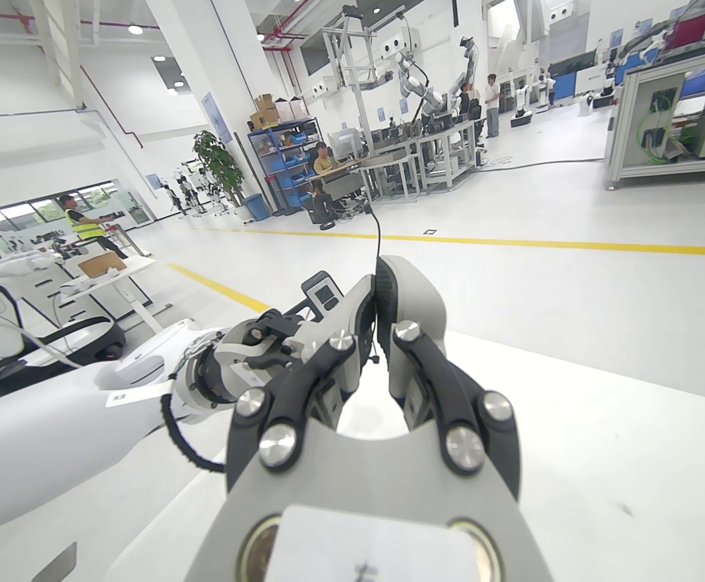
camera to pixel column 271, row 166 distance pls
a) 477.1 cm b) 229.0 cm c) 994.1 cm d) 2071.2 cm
a) 477.1 cm
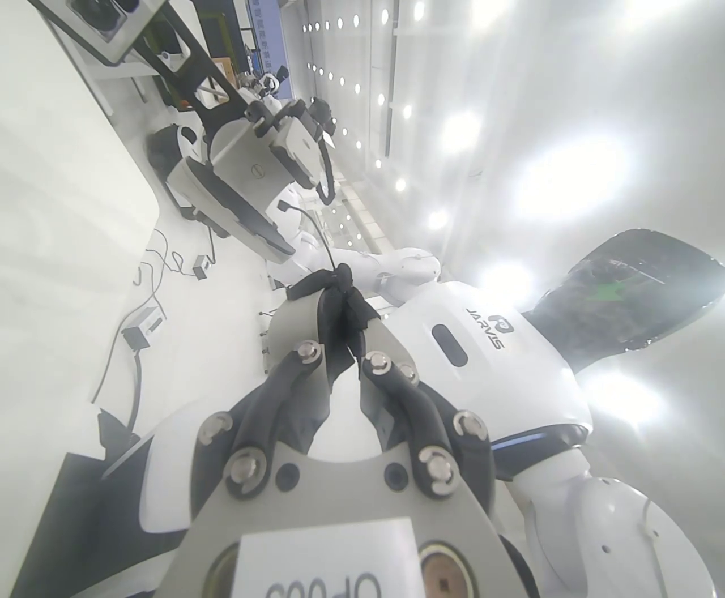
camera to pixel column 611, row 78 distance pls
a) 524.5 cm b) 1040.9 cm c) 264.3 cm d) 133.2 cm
c) 264.3 cm
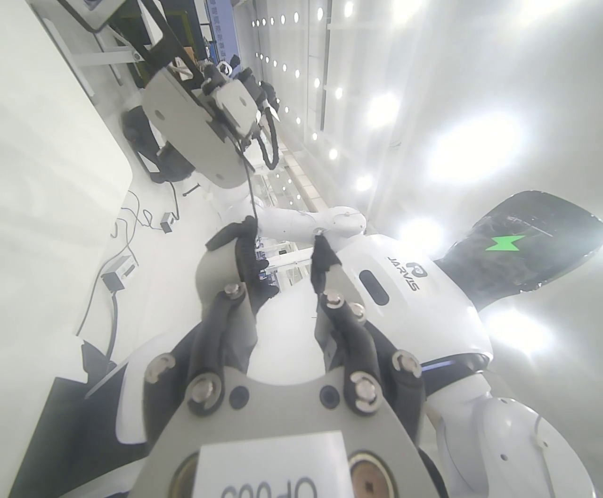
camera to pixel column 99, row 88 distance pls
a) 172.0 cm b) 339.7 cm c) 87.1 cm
a) 172.0 cm
